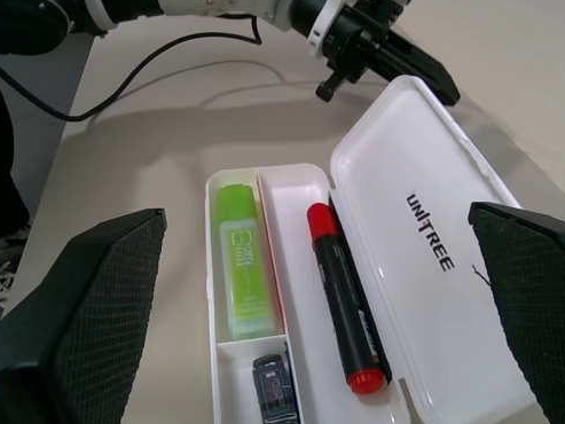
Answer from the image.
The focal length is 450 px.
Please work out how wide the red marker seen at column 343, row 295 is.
0.8in
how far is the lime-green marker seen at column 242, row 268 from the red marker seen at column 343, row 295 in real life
2.3in
